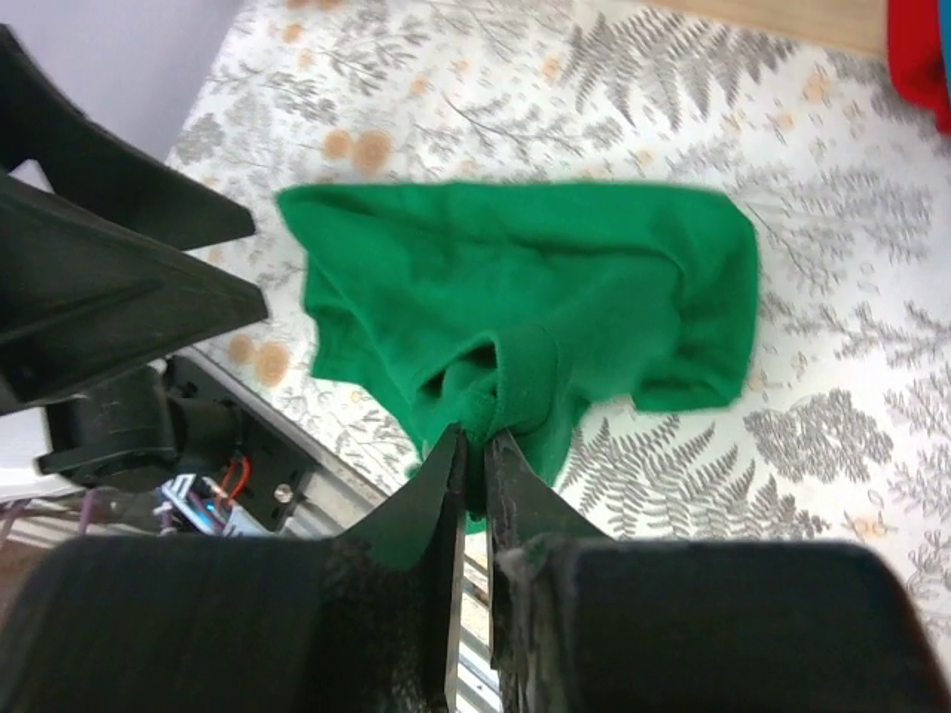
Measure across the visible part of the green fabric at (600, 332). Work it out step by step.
Physical size ≈ 31.4 cm
Endpoints: (320, 332), (754, 332)
Apparent size = 754 − 320 = 434 px
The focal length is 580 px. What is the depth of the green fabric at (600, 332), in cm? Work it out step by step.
Depth = focal length × physical size / apparent size = 580 × 31.4 / 434 = 42.0 cm
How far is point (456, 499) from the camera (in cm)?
9.6
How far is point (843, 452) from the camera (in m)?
0.331
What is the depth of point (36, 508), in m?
0.656
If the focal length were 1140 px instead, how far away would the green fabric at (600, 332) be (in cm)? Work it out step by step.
Depth = focal length × physical size / apparent size = 1140 × 31.4 / 434 = 82.5 cm
